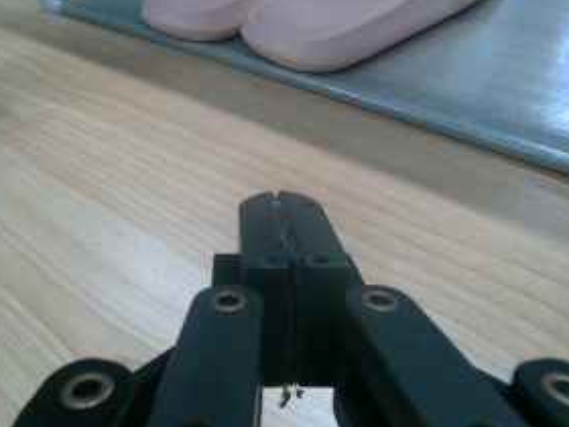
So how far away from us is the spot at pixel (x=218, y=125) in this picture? 28.1 cm, roughly.
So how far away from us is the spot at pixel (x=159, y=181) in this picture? 25.2 cm, roughly.
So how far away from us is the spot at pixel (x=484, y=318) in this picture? 19.6 cm, roughly.
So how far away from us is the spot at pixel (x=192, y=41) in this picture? 33.0 cm, roughly.
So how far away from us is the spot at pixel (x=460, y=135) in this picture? 26.0 cm, roughly.
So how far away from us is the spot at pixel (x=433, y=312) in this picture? 19.8 cm, roughly.
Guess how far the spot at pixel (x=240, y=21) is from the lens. About 32.4 cm.
